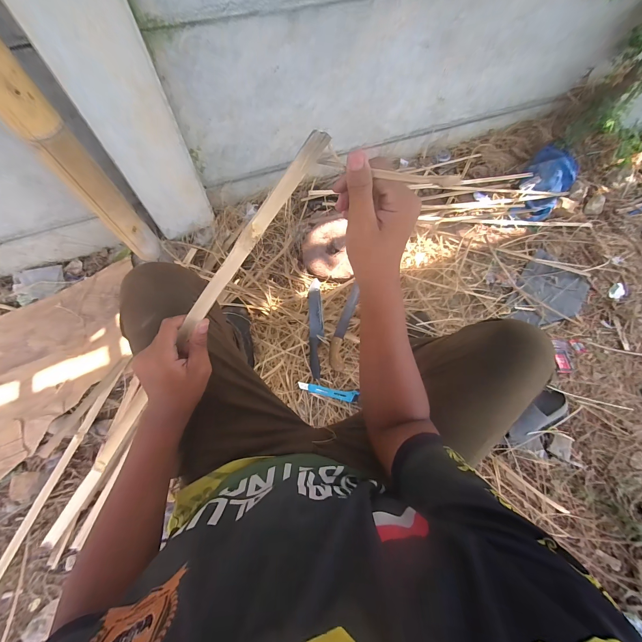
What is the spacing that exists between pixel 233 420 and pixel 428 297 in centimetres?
74.9

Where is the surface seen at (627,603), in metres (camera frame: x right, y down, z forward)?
(0.638, 0.587, 0.605)

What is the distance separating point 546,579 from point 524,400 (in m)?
0.275

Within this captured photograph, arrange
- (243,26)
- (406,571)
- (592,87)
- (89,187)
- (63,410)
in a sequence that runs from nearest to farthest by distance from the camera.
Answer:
(406,571), (243,26), (89,187), (63,410), (592,87)

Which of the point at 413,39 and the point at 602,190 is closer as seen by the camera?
the point at 413,39

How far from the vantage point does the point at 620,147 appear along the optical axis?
104.2 centimetres

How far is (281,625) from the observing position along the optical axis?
15.9 centimetres

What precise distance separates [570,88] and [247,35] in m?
1.200

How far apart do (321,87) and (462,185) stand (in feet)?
2.061

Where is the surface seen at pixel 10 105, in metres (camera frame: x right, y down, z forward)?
(-0.554, -0.384, 0.519)

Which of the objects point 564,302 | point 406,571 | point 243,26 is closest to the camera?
point 406,571

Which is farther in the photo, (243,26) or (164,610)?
(243,26)

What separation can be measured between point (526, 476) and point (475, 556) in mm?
713

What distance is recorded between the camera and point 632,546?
0.647 m

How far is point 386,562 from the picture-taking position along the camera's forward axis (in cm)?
19.4

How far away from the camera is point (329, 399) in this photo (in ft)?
2.705

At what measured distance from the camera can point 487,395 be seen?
0.426 meters

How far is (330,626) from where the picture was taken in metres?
0.158

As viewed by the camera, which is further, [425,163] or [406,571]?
[425,163]

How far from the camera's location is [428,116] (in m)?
1.021

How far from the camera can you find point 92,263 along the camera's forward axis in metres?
1.008

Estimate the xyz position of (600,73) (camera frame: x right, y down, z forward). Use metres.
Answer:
(0.980, -0.867, 1.020)

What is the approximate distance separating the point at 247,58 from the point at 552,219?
44.97 inches
